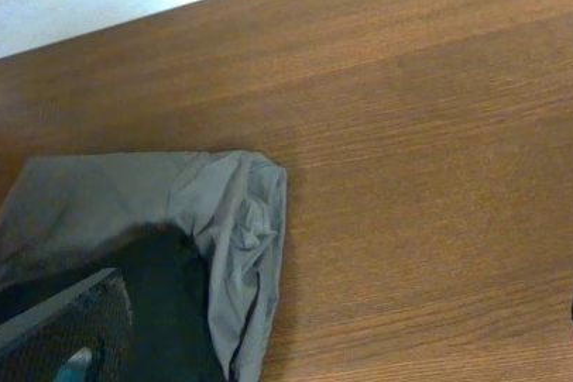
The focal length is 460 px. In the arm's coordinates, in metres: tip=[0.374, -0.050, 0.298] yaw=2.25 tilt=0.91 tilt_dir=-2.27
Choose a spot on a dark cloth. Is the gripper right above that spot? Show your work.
Dark cloth: at (161, 264)
Spot straight below the gripper: (441, 325)
Offset right in the image ≈ -0.215 m
Offset up in the image ≈ 0.043 m
Image right, in the arm's axes = (cos(yaw), sin(yaw)) = (cos(2.25), sin(2.25)) = (-0.628, 0.778)
Image up, in the arm's axes = (-sin(yaw), cos(yaw)) = (-0.778, -0.628)
Move = offset right · image right + offset up · image up = -0.215 · (-0.628, 0.778) + 0.043 · (-0.778, -0.628) = (0.102, -0.194) m
Target = tip + move = (0.374, -0.050) + (0.102, -0.194) = (0.476, -0.244) m
Distance to move = √(0.102² + (-0.194)²) = 0.219 m
Lined up (within 0.02 m)? 0.219 ≥ 0.02, so no
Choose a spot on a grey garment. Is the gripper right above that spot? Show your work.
Grey garment: at (82, 199)
Spot straight below the gripper: (441, 325)
Offset right in the image ≈ -0.326 m
Offset up in the image ≈ 0.107 m
Image right, in the arm's axes = (cos(yaw), sin(yaw)) = (cos(2.25), sin(2.25)) = (-0.628, 0.778)
Image up, in the arm's axes = (-sin(yaw), cos(yaw)) = (-0.778, -0.628)
Move = offset right · image right + offset up · image up = -0.326 · (-0.628, 0.778) + 0.107 · (-0.778, -0.628) = (0.121, -0.321) m
Target = tip + move = (0.374, -0.050) + (0.121, -0.321) = (0.495, -0.371) m
Distance to move = √(0.121² + (-0.321)²) = 0.343 m
Lined up (within 0.02 m)? 0.343 ≥ 0.02, so no
